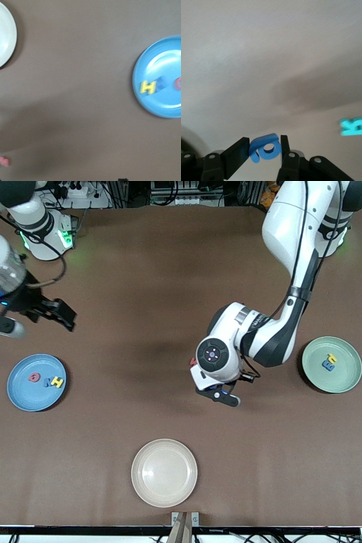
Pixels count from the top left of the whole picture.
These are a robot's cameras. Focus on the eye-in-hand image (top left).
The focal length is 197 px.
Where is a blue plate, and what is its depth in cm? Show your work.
Location: (179, 102)
Endpoints: (176, 35), (176, 117)
Size in pixels = 117 - 35 = 82 px
Real size ≈ 20.1 cm
Distance = focal length * real size / size in pixels = 197 * 20.1 / 82 = 48.3 cm
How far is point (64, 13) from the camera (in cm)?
51.7
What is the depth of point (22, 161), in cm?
58.7
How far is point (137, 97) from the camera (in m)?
0.52
